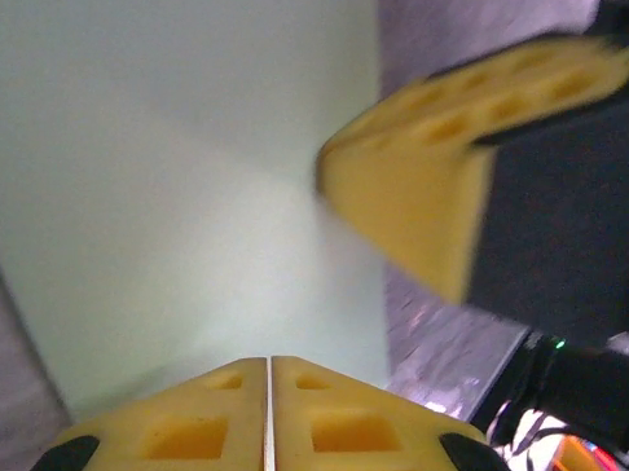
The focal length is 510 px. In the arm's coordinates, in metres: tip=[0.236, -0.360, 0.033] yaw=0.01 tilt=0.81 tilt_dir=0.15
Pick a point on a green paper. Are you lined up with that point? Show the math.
Green paper: at (150, 102)
Going straight down, the gripper lands at: (196, 338)
Error right in the picture ≈ -0.008 m
Error up in the picture ≈ 0.051 m
Picture right, in the arm's axes = (cos(yaw), sin(yaw)) = (cos(0.01), sin(0.01)) = (1.000, 0.010)
Picture up, in the arm's axes = (-sin(yaw), cos(yaw)) = (-0.010, 1.000)
Move = error right * picture right + error up * picture up = -0.008 * (1.000, 0.010) + 0.051 * (-0.010, 1.000) = (-0.009, 0.051) m
Target = tip + move = (0.236, -0.360) + (-0.009, 0.051) = (0.227, -0.309) m
Length of the move = sqrt((-0.009)^2 + 0.051^2) = 0.052 m
Lined up (within 0.02 m)? 0.052 >= 0.02, so no
